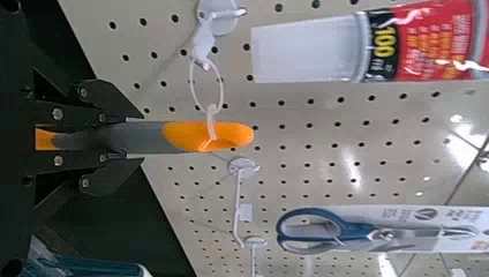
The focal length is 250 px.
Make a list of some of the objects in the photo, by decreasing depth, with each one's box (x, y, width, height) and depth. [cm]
white pegboard hook: [245, 235, 23, 42]; 41.2 cm
white pegboard hook: [228, 157, 33, 91]; 30.4 cm
blue-handled scissors: [277, 208, 199, 47]; 22.7 cm
white pegboard hook: [196, 0, 51, 36]; 19.8 cm
clear plastic tube: [251, 0, 238, 83]; 10.9 cm

